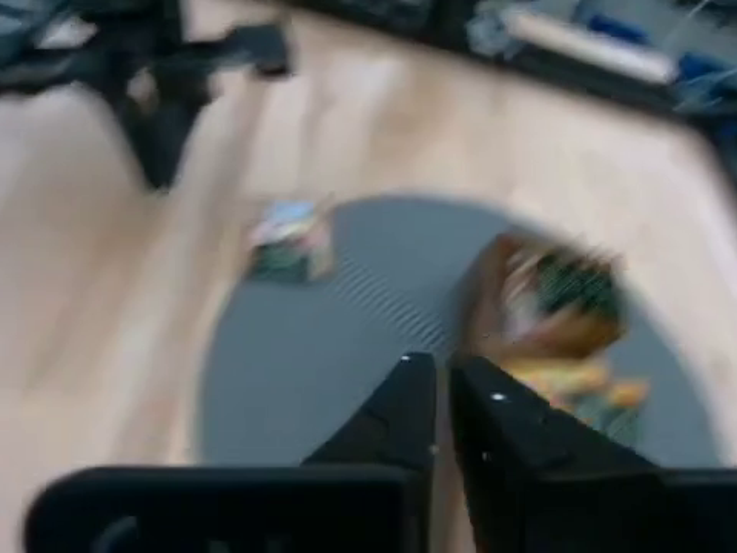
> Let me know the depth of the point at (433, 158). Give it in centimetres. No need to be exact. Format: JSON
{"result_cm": 44}
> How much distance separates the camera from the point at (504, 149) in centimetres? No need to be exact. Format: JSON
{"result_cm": 48}
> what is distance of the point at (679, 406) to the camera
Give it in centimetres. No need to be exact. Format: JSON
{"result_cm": 35}
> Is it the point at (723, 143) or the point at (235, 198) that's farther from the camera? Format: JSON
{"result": "point at (723, 143)"}
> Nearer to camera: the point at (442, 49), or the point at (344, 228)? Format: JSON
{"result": "point at (344, 228)"}
